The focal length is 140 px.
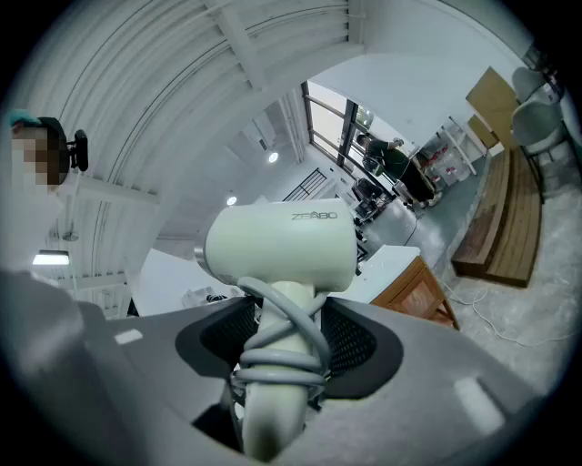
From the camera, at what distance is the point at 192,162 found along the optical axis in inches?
48.49

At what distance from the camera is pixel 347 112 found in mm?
2759

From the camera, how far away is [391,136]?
7.931ft

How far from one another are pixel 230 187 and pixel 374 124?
6.09 metres

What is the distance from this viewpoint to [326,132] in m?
4.38

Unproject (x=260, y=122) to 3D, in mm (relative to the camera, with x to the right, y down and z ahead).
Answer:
(-1002, -3812, 4137)

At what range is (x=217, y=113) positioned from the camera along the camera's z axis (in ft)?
3.59

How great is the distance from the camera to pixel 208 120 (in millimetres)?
1098

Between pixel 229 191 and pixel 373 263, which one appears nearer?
pixel 373 263

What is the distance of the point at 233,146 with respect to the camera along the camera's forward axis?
14.760 ft

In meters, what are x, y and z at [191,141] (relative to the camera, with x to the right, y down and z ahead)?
(-1.035, -0.931, 1.132)

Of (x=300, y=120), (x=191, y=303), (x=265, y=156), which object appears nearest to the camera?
(x=191, y=303)

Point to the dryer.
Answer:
[278, 245]

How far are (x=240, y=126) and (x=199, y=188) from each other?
15.830 feet

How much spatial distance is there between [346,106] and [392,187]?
2329 millimetres

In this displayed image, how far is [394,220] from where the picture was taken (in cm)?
253.7

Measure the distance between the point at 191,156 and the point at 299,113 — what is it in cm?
472.6

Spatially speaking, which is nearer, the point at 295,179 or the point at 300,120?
the point at 300,120
